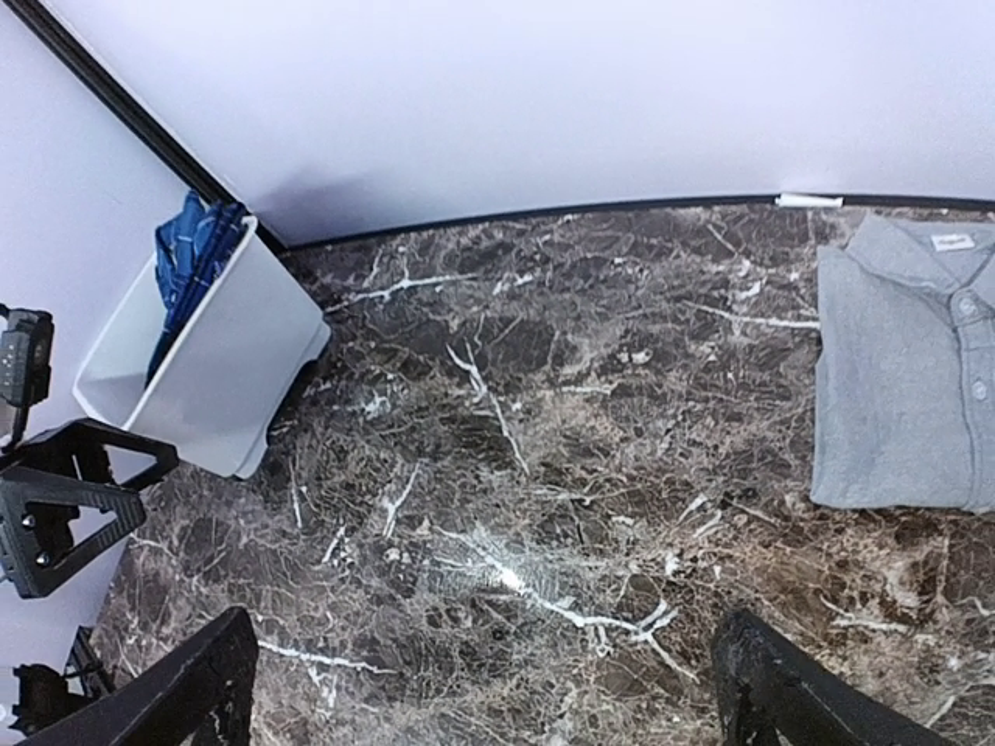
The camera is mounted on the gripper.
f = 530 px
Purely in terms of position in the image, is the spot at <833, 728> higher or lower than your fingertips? lower
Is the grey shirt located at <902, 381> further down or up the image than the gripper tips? up
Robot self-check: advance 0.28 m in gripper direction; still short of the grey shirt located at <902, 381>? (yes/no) no
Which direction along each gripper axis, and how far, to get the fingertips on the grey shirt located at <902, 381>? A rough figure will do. 0.26 m right, 0.03 m down, 0.18 m forward
